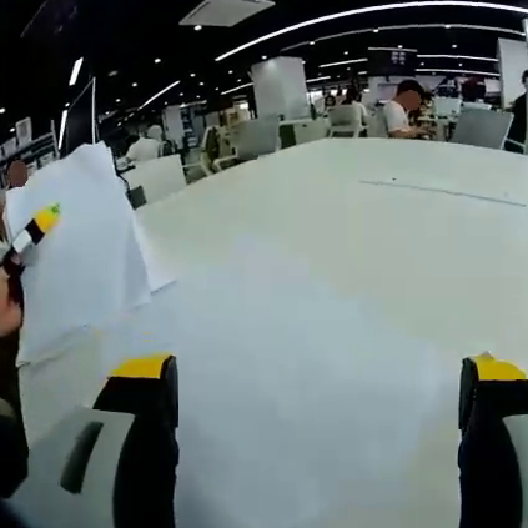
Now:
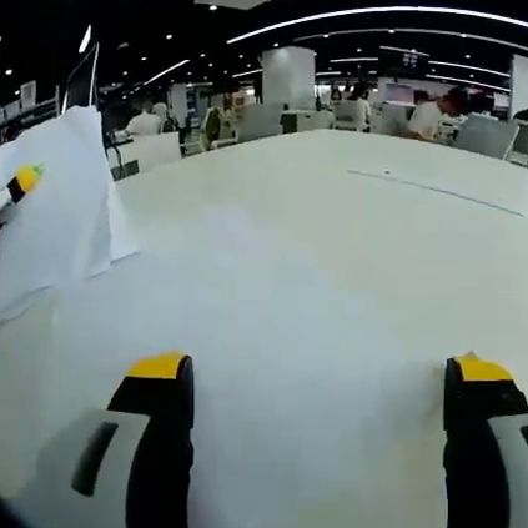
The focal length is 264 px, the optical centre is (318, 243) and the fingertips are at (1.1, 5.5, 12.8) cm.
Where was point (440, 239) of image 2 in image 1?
[449, 240]
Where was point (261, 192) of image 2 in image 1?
[278, 213]
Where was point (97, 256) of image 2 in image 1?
[133, 290]
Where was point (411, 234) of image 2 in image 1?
[423, 238]
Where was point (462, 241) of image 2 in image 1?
[470, 240]
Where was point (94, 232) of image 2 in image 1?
[126, 267]
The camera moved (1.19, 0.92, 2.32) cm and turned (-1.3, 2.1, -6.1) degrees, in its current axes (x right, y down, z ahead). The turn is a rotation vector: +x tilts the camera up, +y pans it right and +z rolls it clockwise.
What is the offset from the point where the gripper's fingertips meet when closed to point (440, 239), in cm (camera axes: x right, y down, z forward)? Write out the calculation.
Same point in image 1: (449, 240)
Lens distortion: too large to triangulate
Depth ≈ 23.4 cm
Right of the camera ≈ 11.6 cm
Down from the camera ≈ -0.4 cm
Offset = (right, down, depth) - fingertips = (11.6, -0.4, 23.4) - (1.1, 5.5, 12.8) = (10.5, -5.9, 10.6) cm
Between the fingers? no
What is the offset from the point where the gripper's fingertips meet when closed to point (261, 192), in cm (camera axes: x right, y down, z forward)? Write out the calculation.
Same point in image 1: (278, 213)
Lens distortion: too large to triangulate
Depth ≈ 34.4 cm
Right of the camera ≈ -7.7 cm
Down from the camera ≈ -6.8 cm
Offset = (right, down, depth) - fingertips = (-7.7, -6.8, 34.4) - (1.1, 5.5, 12.8) = (-8.8, -12.3, 21.6) cm
Between the fingers? no
